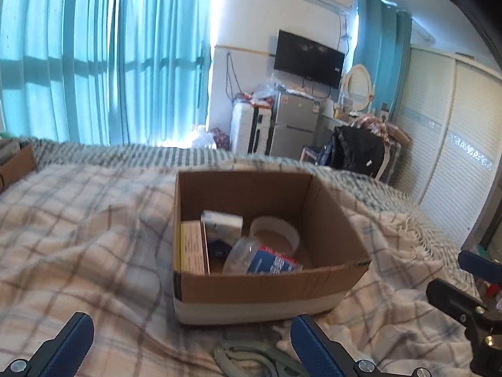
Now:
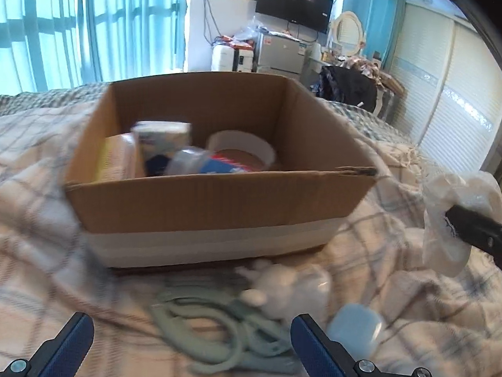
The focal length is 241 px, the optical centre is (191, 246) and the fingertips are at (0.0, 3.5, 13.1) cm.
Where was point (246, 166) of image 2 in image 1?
[281, 254]
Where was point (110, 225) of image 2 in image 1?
[200, 299]
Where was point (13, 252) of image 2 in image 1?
[106, 307]
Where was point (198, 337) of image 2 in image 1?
[247, 373]
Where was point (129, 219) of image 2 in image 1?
[214, 296]
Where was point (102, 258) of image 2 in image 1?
[181, 317]
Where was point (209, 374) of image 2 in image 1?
out of view
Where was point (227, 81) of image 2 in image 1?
[265, 177]
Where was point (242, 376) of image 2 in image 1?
out of view
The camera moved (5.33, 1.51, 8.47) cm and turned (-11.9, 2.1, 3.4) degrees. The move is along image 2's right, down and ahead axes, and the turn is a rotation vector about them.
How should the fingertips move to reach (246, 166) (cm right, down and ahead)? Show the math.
Match in image 1: (281, 254)
Lens distortion: too large to triangulate
Depth by eye ≈ 27.8 cm
Right of the camera ≈ 6.8 cm
Down from the camera ≈ -9.8 cm
From the fingertips = (right, down, depth) - fingertips = (6.8, -9.8, 27.8) - (0.0, 3.5, 13.1) = (6.8, -13.3, 14.7) cm
Is that point where the fingertips would close? no
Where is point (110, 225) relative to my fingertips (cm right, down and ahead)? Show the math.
Match in image 1: (200, 299)
Lens distortion: small
With the camera's turn undone = (200, 299) rotated by (11.9, -2.1, -3.4) degrees = (193, 248)
Parallax in x = 193 - 110 = 83 px
Pixels from centre = 193 - 191 = 2 px
Depth = (focal length × move right - pixels from centre × move ahead) / parallax = (241 × 5.33 - 2 × 8.47) / 83 = (1284.53 - 16.94) / 83 = 1267.59 / 83 = 15.3 cm
Right of the camera ≈ -5.3 cm
Down from the camera ≈ -1.4 cm
From the fingertips = (right, down, depth) - fingertips = (-5.3, -1.4, 15.3) - (0.0, 3.5, 13.1) = (-5.3, -4.9, 2.2) cm
Is that point where the fingertips would close? no
